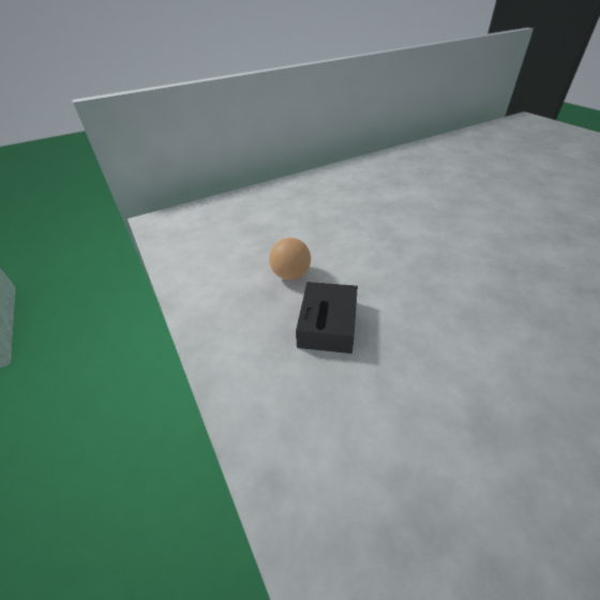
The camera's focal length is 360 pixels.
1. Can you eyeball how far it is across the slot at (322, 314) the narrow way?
1.2 cm.
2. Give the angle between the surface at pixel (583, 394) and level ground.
0°.
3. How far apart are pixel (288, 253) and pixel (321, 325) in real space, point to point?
11.6 cm.
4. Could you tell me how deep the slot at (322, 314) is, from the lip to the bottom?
2.2 cm.
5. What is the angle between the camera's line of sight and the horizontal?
43°.
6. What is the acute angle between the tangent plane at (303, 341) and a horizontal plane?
90°.
